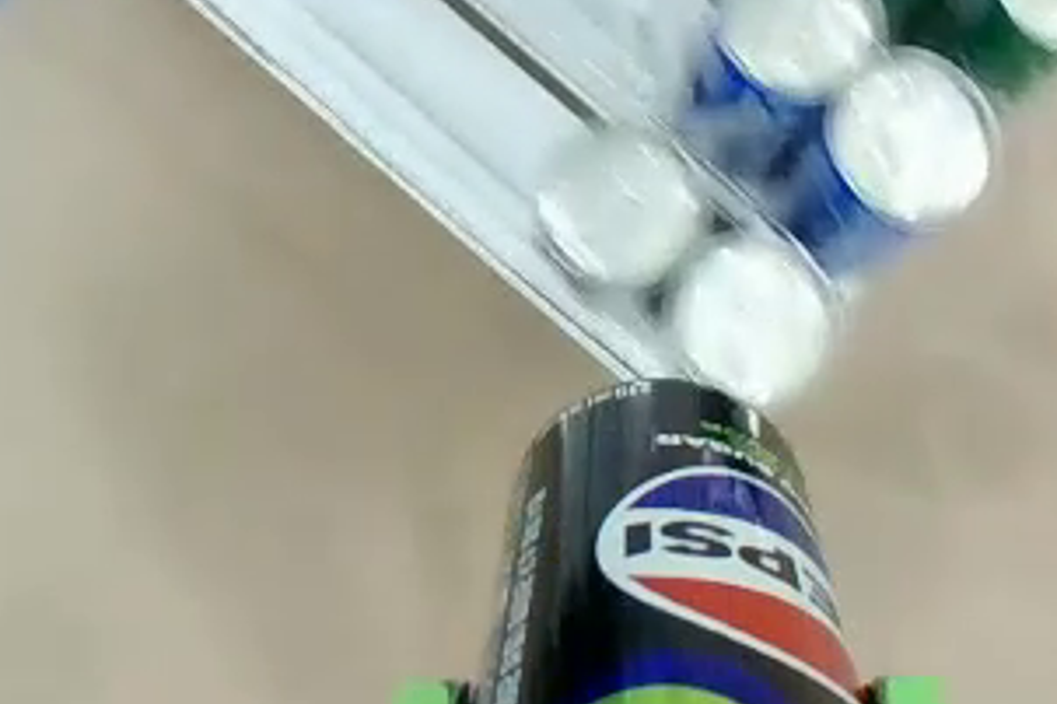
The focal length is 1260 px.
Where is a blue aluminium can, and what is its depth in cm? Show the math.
Pixel: (901, 155)
Edges: (835, 112), (946, 224)
Apparent span = sqrt((946 - 835)^2 + (224 - 112)^2) = 158 px
True span ≈ 4.7 cm
Distance = focal length * true span / apparent span = 1260 * 4.7 / 158 = 37.5 cm
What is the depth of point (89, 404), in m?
0.491
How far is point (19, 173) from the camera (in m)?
0.495
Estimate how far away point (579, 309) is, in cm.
49.4
